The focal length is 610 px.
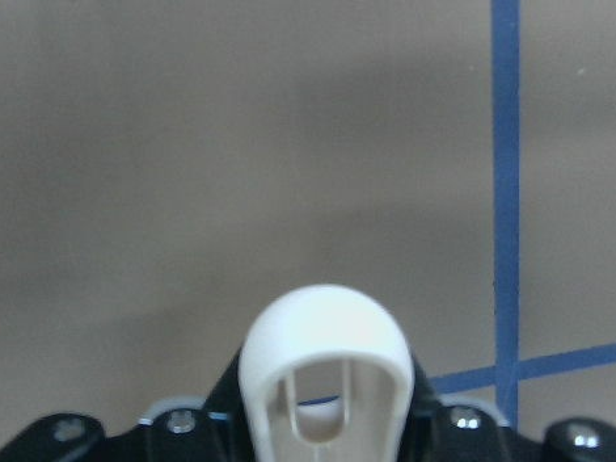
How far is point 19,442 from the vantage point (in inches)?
3.87

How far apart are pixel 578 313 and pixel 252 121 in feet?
0.507

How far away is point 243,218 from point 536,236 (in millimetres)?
114

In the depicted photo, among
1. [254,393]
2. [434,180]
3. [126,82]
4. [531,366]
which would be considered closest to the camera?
[254,393]

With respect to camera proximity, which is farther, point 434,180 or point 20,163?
point 434,180

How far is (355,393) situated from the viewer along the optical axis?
5.54 inches

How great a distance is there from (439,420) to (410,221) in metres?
0.130

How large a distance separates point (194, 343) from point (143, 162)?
0.073 metres

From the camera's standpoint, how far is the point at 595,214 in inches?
9.48

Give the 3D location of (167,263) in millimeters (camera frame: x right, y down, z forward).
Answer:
(-52, 12, 221)

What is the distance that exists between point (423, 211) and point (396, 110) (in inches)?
1.57

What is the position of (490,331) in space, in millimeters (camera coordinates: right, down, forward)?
(74, 41, 251)

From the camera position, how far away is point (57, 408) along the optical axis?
0.765 ft

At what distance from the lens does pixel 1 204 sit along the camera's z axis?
8.10 inches

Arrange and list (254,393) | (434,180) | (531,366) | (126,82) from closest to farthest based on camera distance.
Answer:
(254,393), (126,82), (434,180), (531,366)

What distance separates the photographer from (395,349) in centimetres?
13.1

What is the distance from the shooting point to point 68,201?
0.209 m

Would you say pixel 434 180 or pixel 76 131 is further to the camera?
pixel 434 180

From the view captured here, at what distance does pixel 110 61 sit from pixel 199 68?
1.15 inches

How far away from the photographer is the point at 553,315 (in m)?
0.253

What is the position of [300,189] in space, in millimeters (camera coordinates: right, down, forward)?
(-3, -15, 220)

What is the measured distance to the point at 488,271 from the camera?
0.793 feet

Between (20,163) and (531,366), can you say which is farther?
(531,366)
